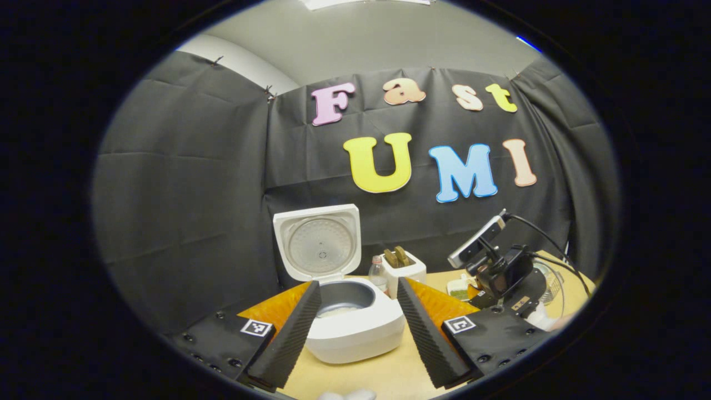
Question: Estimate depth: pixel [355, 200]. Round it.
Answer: It's roughly 36in from the lens.

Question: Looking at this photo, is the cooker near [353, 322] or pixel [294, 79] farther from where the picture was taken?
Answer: Pixel [294, 79] is further.

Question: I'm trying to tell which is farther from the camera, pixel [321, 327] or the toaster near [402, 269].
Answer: The toaster near [402, 269] is the more distant one.

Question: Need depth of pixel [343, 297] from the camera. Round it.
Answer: Its depth is about 22in.

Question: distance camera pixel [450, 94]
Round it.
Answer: The camera is 30in from pixel [450, 94].

